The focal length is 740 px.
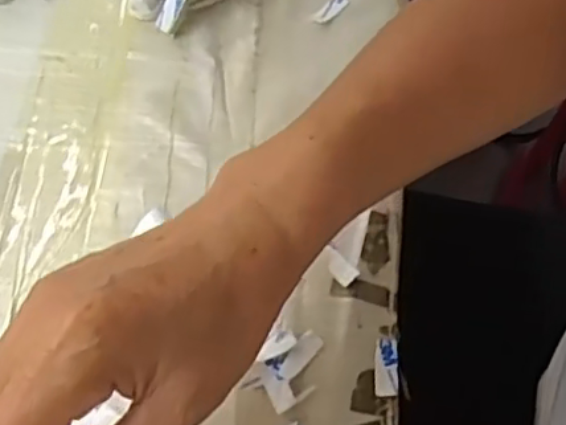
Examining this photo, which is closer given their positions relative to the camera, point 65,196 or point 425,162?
point 425,162

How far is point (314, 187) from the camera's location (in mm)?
279

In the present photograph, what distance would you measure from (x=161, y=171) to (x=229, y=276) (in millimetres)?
154

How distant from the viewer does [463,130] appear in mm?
327

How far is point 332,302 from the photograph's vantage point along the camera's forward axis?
363 mm

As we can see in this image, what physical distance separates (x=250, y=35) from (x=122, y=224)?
0.137 meters

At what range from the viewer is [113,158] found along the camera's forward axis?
1.323ft

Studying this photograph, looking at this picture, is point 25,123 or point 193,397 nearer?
point 193,397

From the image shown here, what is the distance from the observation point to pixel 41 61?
436mm

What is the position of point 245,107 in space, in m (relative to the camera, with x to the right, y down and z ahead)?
(-0.021, -0.059, 0.414)

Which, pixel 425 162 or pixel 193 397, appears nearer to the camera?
pixel 193 397

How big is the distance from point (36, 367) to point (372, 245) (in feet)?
0.622

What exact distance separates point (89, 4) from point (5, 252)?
0.540ft

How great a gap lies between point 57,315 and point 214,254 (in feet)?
0.183

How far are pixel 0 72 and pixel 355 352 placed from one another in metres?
0.259

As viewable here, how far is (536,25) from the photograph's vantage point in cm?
30.6

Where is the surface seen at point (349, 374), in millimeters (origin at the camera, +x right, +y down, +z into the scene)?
(32, 74, 346)

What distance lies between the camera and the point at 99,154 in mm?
405

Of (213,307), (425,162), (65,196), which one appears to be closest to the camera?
(213,307)

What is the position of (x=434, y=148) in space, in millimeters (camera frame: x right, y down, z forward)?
(68, -29, 324)

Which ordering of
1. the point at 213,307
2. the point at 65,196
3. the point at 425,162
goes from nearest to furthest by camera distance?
the point at 213,307, the point at 425,162, the point at 65,196

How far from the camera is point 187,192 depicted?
392 mm

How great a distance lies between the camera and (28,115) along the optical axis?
41.9 centimetres
